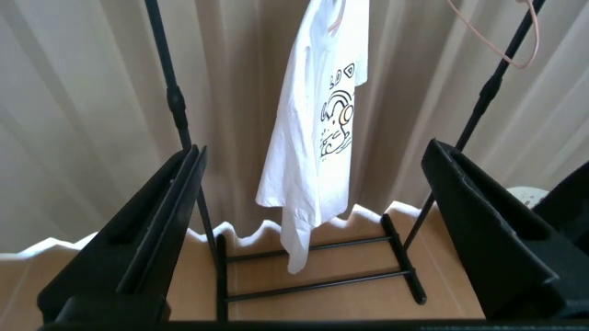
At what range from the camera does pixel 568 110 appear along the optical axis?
1134mm

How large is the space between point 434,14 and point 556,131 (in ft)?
2.827

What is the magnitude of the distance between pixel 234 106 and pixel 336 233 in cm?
81.3

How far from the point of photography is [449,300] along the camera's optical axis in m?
1.174

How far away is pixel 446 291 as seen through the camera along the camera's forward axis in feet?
3.930

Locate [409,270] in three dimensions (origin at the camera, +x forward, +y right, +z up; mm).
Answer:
(1228, 480, -435)

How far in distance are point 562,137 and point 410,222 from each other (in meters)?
0.715

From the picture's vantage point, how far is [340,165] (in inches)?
35.16

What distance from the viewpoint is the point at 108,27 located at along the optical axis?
67.5 centimetres

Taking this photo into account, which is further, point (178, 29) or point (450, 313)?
point (450, 313)

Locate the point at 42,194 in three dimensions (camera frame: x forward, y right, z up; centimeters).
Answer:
(102.9, -86.2, -10.3)

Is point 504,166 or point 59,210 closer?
point 59,210

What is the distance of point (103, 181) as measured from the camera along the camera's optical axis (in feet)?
3.373

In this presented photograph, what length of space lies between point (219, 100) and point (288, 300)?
801mm

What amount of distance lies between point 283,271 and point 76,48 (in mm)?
1019

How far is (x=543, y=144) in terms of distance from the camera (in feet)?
4.180

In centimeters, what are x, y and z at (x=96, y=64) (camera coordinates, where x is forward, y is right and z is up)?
(73.5, -48.2, 24.7)

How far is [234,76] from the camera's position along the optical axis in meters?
0.769

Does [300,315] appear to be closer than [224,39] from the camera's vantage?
No

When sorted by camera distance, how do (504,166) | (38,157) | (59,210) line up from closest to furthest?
(38,157)
(59,210)
(504,166)

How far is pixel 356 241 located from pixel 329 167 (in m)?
0.620

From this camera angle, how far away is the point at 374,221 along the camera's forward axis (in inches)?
56.66

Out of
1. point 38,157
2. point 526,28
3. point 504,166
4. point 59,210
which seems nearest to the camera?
point 526,28
